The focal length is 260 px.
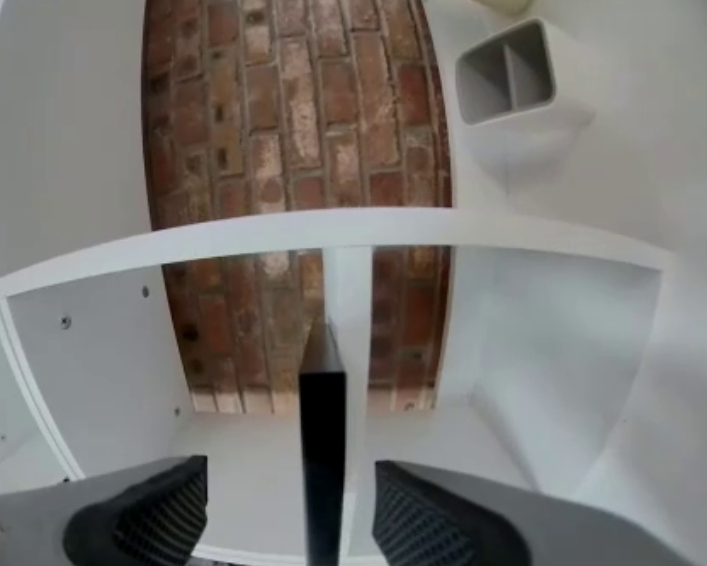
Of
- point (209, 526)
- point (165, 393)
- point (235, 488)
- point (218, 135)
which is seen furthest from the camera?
point (218, 135)

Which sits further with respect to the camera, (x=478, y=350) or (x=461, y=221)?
(x=478, y=350)

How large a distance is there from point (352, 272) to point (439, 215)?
4.5cm

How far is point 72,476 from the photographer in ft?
0.341

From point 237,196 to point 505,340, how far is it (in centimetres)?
46.1

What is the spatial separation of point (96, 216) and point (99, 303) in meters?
0.106

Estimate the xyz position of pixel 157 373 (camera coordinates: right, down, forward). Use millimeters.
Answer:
(-264, 115, 266)

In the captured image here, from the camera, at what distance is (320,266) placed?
1.415ft

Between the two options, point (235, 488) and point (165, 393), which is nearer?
point (235, 488)

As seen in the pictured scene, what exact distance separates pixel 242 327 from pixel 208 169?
28.3 cm

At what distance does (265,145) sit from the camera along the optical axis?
0.390 metres

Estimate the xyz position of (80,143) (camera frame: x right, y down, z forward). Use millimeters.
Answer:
(-278, -178, 175)

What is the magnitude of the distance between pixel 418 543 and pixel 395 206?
43.1 cm

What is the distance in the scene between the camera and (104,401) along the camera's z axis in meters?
0.162

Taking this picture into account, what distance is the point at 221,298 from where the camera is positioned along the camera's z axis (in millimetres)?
412

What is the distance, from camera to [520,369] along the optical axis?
31.8 centimetres

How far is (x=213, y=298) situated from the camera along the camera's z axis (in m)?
0.409

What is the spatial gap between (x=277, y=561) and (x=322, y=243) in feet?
0.919

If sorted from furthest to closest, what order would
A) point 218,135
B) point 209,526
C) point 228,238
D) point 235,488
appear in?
point 218,135 > point 235,488 > point 209,526 > point 228,238

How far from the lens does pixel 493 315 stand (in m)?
0.383

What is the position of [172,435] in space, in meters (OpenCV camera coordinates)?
(-0.258, 0.220, 0.268)

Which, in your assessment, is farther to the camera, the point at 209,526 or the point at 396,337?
the point at 396,337

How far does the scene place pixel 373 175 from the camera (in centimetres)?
42.3
